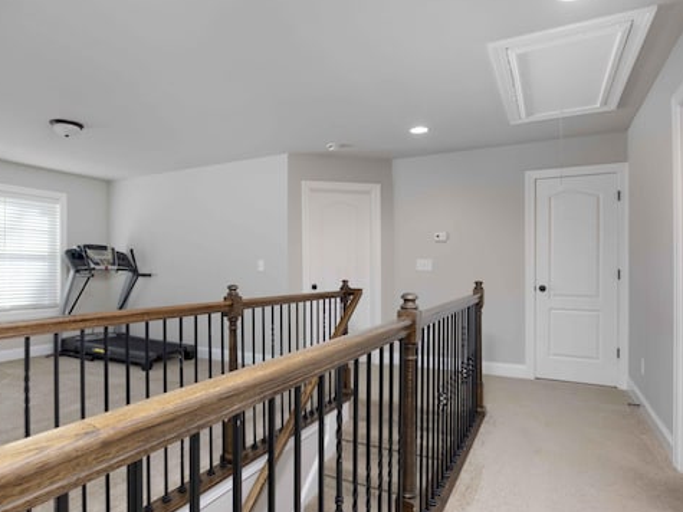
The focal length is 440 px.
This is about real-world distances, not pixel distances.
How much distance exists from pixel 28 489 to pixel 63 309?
607 cm

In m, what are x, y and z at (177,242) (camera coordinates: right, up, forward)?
(-2.17, 0.18, 5.75)

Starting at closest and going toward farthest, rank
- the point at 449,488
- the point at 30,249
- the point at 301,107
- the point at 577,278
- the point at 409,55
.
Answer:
the point at 449,488
the point at 409,55
the point at 301,107
the point at 577,278
the point at 30,249

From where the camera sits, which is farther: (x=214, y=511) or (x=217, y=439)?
(x=217, y=439)

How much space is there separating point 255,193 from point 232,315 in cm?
286

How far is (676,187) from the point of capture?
2532 millimetres

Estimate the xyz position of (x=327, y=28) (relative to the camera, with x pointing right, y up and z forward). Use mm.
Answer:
(-82, 1208, 2393)

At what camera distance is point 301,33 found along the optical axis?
244cm

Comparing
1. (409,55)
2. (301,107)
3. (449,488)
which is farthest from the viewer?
(301,107)

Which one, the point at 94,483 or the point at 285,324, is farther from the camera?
the point at 285,324

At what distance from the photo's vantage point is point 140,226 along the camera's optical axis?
602 cm

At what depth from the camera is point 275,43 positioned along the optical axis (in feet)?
8.35

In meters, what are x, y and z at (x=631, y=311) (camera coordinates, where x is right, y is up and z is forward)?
(2.52, -0.49, 3.93)

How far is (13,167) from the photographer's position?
519 centimetres

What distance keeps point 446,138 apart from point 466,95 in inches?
41.2

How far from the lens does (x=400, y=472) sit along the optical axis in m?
1.63

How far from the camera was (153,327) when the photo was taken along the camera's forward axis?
19.9 ft

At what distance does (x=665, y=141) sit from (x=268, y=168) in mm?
3599

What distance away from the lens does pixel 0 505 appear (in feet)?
1.40

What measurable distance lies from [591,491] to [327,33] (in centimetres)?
276

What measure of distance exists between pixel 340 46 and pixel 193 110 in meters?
1.55

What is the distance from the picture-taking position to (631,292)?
155 inches
